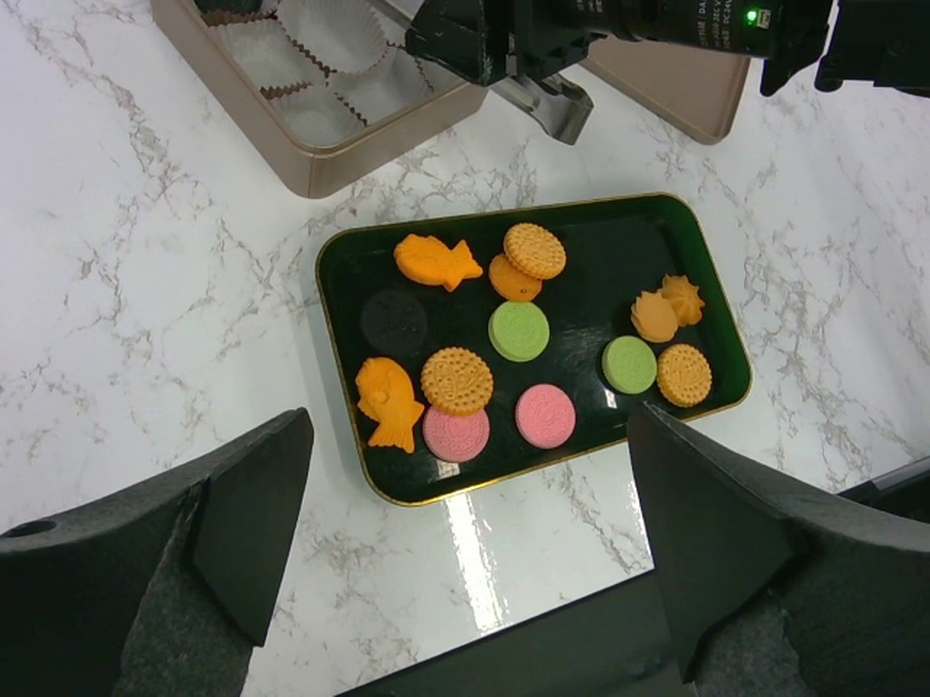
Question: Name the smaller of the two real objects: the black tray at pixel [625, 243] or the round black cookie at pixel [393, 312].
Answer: round black cookie

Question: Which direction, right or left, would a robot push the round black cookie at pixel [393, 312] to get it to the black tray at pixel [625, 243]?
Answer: right

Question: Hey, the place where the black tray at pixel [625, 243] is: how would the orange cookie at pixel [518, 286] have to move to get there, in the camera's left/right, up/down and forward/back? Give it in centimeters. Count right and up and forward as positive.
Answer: (9.3, 4.3, 6.0)

